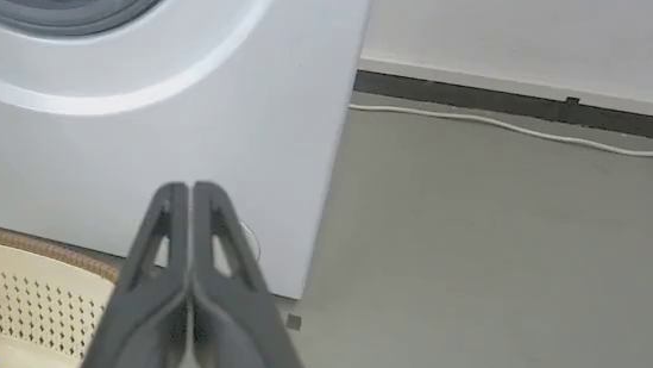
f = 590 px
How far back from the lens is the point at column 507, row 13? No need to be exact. 1.01 m
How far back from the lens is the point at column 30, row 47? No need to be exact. 0.53 m
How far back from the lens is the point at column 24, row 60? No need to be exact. 0.53 m
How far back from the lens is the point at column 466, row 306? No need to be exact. 0.77 m
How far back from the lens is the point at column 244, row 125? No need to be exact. 0.54 m
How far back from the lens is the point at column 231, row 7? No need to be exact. 0.49 m
